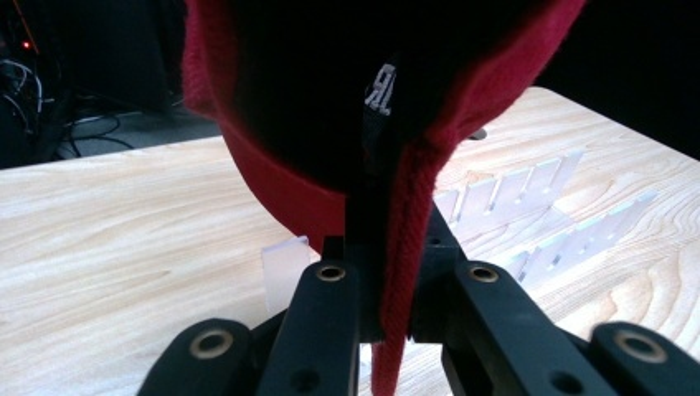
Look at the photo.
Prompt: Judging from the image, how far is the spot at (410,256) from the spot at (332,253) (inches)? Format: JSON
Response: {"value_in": 1.0}

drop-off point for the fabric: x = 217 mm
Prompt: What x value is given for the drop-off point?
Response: The drop-off point's x value is 217 mm.

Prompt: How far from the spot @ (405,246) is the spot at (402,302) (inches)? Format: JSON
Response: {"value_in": 0.5}

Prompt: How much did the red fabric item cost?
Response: Can't tell from a photo.

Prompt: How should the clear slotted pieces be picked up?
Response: Grip them gently by their edges so the thin plastic doesn't crack or get scratched.

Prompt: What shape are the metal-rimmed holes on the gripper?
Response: Round, like rings.

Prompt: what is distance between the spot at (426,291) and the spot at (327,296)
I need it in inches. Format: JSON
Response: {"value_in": 1.0}

